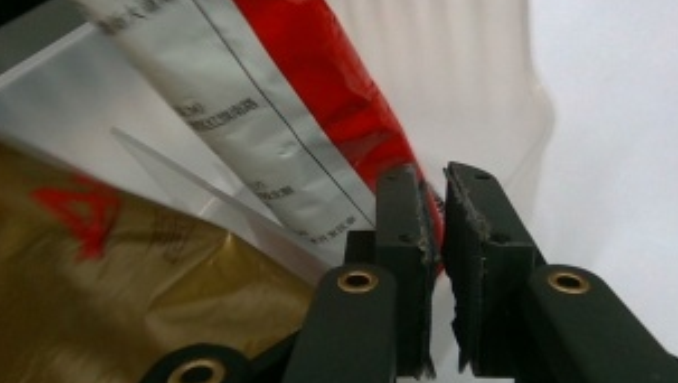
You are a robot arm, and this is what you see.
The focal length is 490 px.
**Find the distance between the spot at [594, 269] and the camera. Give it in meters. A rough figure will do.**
0.16 meters

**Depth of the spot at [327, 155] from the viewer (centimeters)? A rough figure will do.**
11 centimeters

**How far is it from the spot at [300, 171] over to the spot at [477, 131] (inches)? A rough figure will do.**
5 inches

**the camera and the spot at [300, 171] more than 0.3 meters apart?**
No

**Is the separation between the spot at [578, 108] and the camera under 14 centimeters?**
No

